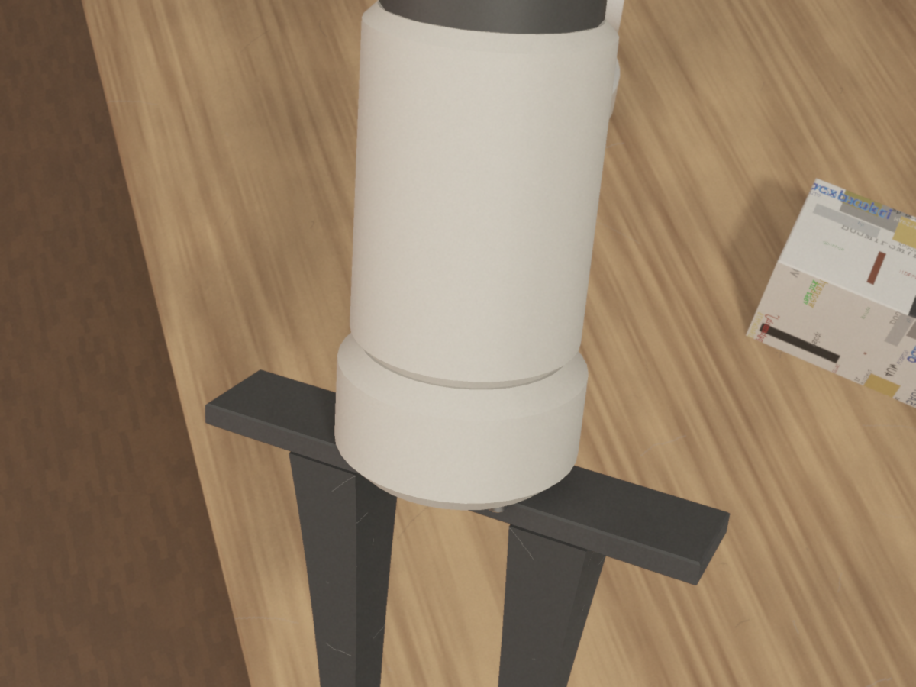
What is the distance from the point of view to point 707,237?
76.1 cm

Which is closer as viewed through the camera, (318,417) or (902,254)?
(318,417)

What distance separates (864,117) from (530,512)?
613 mm

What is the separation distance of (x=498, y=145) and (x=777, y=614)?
0.468 meters

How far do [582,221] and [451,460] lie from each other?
5.7 cm

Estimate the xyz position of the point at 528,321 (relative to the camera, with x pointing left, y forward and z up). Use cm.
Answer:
(-1.4, 25.8, 0.4)

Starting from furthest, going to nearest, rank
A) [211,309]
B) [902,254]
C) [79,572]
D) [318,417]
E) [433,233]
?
[79,572]
[211,309]
[902,254]
[318,417]
[433,233]

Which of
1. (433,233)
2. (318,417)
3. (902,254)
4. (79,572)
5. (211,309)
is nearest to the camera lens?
(433,233)

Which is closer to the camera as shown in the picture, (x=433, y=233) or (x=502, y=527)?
(x=433, y=233)

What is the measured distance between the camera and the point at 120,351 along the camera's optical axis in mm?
1664

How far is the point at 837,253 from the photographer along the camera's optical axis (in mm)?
662

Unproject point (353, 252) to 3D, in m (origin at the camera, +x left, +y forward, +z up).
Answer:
(0.023, 0.272, 0.020)

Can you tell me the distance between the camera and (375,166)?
0.252 m

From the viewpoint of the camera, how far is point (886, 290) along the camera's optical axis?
651 millimetres

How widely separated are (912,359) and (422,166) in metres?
0.497

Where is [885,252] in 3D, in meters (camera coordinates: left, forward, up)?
(-0.225, 0.663, 0.048)

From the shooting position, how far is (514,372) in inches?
10.31

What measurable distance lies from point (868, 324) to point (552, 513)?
0.437 m

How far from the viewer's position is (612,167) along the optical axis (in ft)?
2.579

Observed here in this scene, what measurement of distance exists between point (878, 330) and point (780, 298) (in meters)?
0.053

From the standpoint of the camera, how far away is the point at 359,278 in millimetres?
268

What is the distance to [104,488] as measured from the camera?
1566 millimetres

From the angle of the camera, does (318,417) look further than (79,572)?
No
